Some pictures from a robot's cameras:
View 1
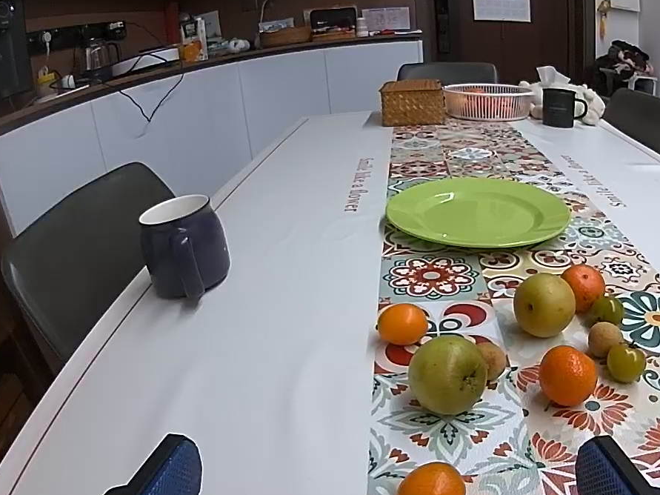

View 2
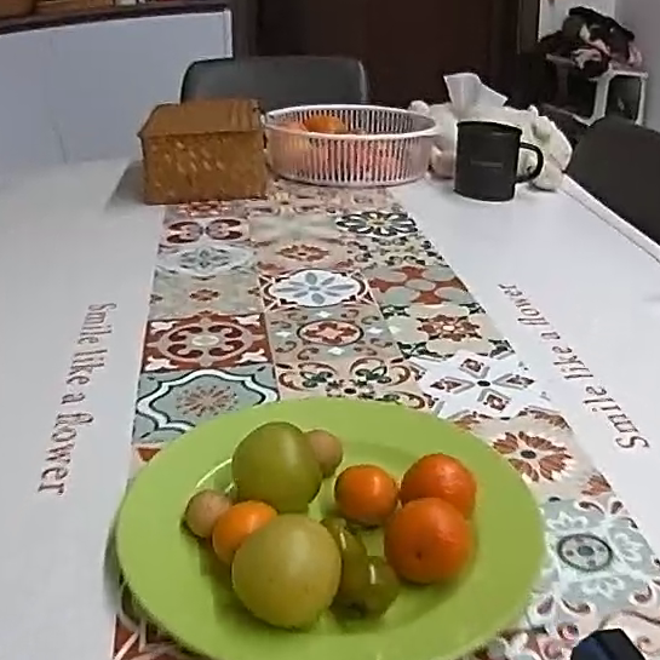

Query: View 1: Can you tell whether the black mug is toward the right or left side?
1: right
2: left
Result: 2
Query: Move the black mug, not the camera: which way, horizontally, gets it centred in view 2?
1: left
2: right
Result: 1
